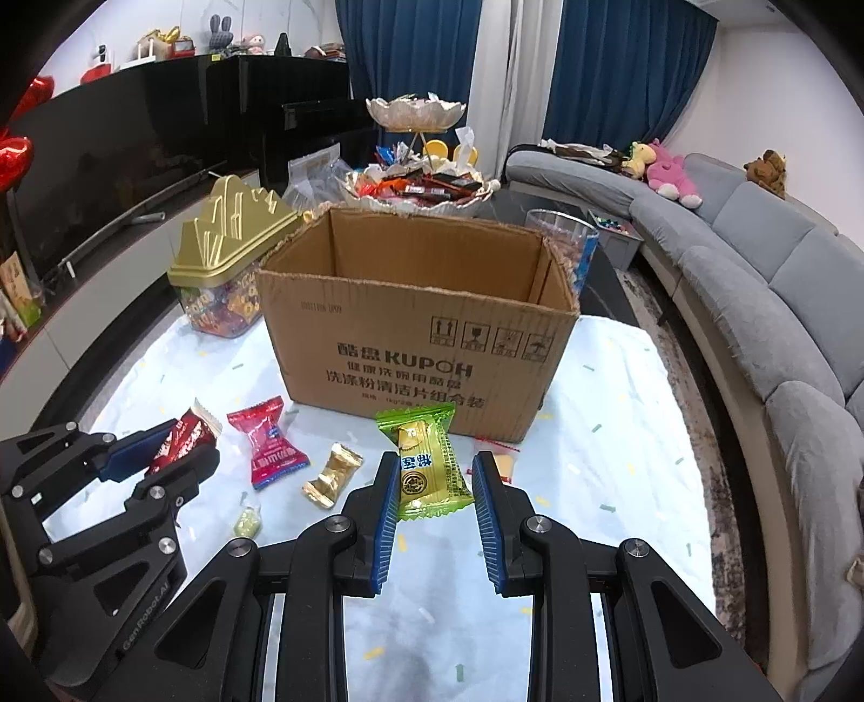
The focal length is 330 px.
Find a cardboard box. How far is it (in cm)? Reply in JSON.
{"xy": [385, 310], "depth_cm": 21.4}
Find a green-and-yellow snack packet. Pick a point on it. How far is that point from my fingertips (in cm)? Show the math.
Where the fingertips would meet: at (439, 463), depth ≈ 12.9 cm
Green-and-yellow snack packet: at (433, 484), depth ≈ 11.3 cm
Forward = object depth − fingertip depth = 11.3 − 12.9 = -1.6 cm
Right of the fingertips ≈ -0.2 cm
Down from the fingertips ≈ 0.3 cm
Distance = √(forward² + right² + down²) = √((-1.6)² + (-0.2)² + 0.3²) = 1.6 cm
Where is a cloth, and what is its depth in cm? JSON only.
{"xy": [604, 461], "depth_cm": 29.0}
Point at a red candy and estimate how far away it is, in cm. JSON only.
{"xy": [274, 457], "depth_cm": 25.3}
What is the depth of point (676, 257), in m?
1.01
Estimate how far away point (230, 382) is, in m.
0.33
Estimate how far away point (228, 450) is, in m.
0.27
